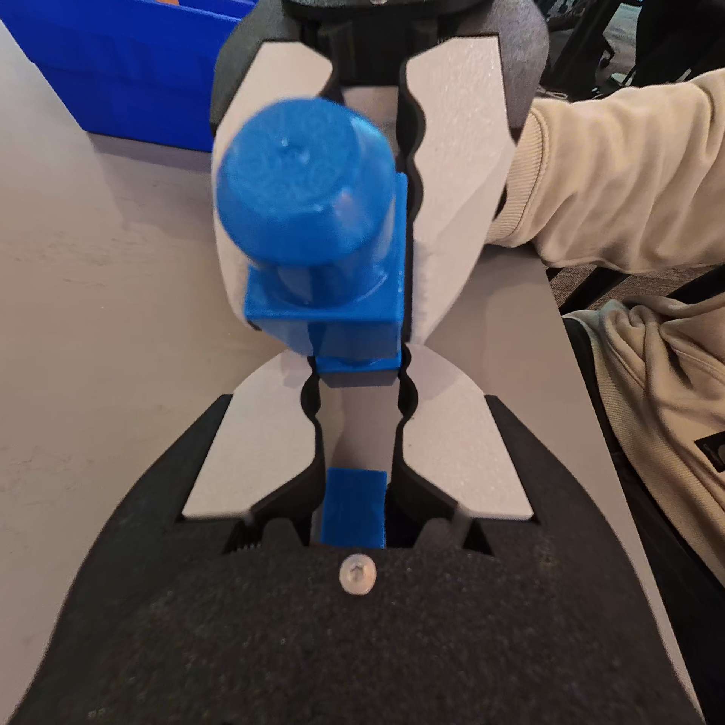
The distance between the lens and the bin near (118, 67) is 23.3cm.
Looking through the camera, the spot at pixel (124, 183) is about 26.4cm away.
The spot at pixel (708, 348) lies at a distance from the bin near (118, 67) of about 61.4cm.
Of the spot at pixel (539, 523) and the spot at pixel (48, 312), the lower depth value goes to the spot at pixel (539, 523).
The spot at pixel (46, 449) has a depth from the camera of 17.0cm.
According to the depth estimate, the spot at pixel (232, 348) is 21.3cm from the camera.
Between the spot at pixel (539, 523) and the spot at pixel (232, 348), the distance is 20.2cm.
